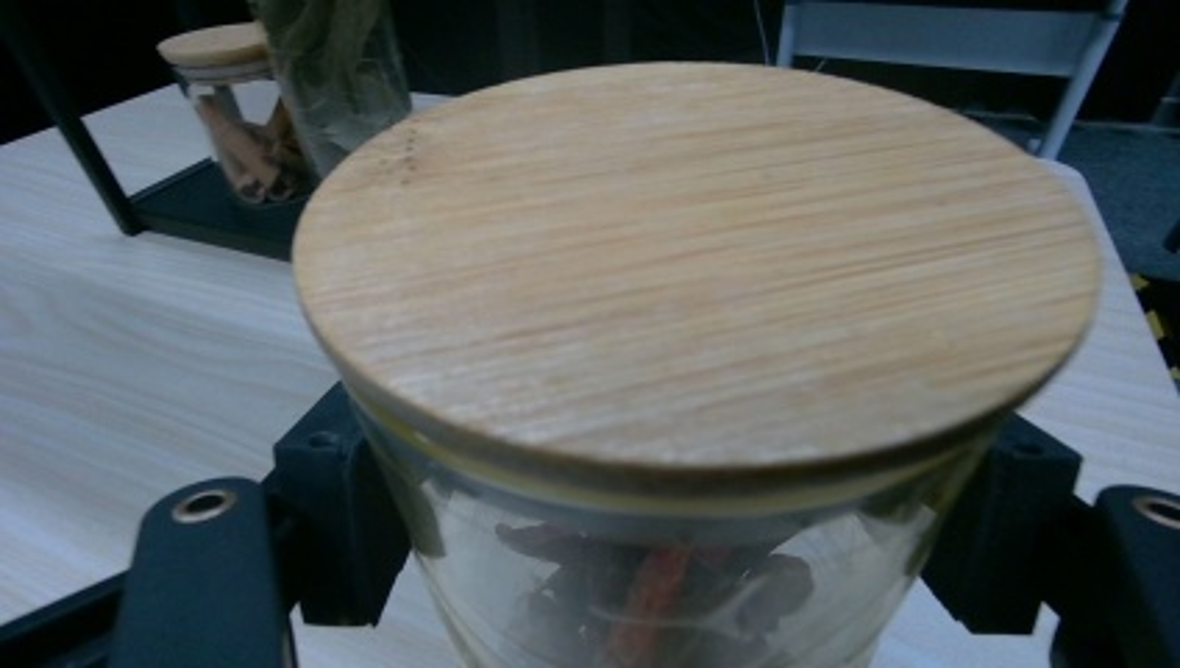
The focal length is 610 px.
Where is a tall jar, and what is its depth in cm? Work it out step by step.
Pixel: (329, 34)
Edge pixels: (282, 91), (397, 48)
Size in the image = sqrt((397 - 282)**2 + (91 - 48)**2) = 123 px
Physical size ~ 6.2 cm
Depth = focal length * physical size / size in the image = 610 * 6.2 / 123 = 30.7 cm
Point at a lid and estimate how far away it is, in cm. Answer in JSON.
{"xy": [224, 45], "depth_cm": 30.8}
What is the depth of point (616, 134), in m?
0.07
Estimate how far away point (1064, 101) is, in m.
1.58
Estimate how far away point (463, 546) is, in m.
0.06
